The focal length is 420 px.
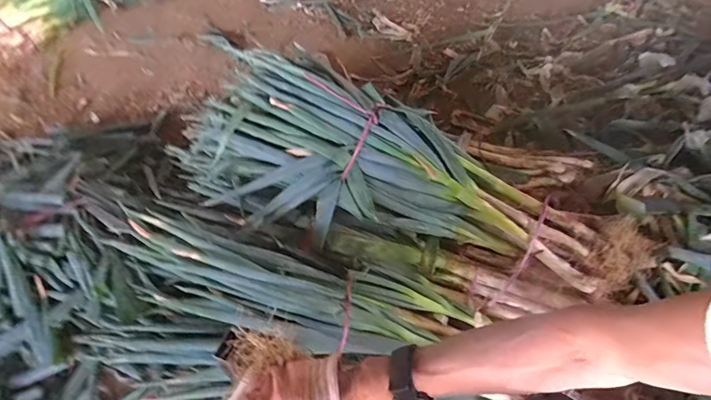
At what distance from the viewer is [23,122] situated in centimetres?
155.5

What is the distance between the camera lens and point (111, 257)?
934 millimetres

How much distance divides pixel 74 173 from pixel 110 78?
0.765 meters

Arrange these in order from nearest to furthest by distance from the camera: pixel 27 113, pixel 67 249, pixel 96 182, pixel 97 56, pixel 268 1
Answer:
pixel 67 249 < pixel 96 182 < pixel 27 113 < pixel 97 56 < pixel 268 1

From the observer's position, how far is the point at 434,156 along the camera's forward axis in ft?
2.912

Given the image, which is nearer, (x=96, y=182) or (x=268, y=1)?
(x=96, y=182)

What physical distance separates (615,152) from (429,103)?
2.094ft

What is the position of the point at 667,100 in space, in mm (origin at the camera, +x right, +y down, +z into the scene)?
(924, -295, 1253)

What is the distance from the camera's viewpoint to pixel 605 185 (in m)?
0.972

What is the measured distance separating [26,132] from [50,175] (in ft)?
1.542

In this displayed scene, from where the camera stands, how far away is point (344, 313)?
765 millimetres

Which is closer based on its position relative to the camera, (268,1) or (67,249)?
(67,249)

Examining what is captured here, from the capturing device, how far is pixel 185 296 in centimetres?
89.9

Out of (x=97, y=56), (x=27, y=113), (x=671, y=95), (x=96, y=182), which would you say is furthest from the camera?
(x=97, y=56)

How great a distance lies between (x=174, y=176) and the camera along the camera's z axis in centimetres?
120.9

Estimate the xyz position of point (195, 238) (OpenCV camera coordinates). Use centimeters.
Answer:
(-31.2, 7.5, 82.6)

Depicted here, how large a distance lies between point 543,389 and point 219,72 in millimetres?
1796

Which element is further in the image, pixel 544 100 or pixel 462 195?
pixel 544 100

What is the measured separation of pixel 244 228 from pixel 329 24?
128.0cm

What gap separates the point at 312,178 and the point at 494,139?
66.3 cm

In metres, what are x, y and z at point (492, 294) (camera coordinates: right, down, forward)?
(0.274, 0.190, 0.848)

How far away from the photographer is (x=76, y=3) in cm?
202.4

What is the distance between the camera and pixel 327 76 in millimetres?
1025
